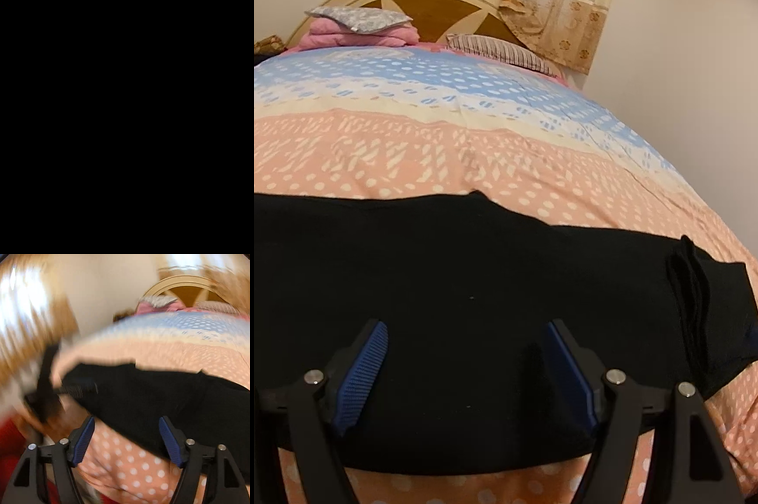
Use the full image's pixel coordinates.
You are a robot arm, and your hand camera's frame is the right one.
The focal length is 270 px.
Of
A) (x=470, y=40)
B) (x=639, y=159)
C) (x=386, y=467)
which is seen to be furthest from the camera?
(x=470, y=40)

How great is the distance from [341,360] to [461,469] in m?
0.07

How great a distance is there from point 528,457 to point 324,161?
277 millimetres

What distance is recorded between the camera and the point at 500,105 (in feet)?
1.52

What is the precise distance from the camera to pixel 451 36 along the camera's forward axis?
46.52 inches

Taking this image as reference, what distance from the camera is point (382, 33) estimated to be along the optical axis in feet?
2.66

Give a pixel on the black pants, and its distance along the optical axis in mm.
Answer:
(428, 269), 136 mm

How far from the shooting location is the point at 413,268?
0.14m

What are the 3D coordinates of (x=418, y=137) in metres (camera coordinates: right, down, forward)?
(-0.098, -0.134, 0.278)

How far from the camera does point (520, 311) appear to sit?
0.14 meters

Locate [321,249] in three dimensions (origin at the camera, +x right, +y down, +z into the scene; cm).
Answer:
(-10.2, -0.1, 12.4)

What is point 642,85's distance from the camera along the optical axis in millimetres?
1530

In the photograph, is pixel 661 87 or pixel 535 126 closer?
pixel 535 126

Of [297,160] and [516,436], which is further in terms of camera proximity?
[297,160]

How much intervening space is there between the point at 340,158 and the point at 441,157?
103 mm

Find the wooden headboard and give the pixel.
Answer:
(436,4)

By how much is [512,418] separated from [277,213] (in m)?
0.18

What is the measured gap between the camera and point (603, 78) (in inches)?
64.01

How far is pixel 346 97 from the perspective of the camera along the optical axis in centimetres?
30.9
